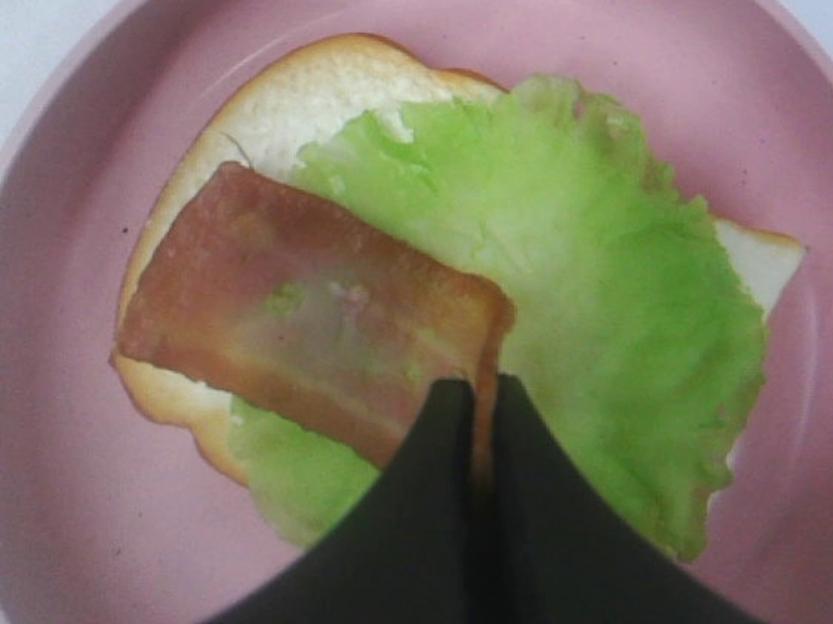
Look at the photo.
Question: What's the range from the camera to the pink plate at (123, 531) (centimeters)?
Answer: 16.8 centimeters.

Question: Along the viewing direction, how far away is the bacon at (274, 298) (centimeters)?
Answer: 14.6 centimeters.

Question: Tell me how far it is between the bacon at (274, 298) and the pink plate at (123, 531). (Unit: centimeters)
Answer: 7.1 centimeters.

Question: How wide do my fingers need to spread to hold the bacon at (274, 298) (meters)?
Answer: 0.042 meters.

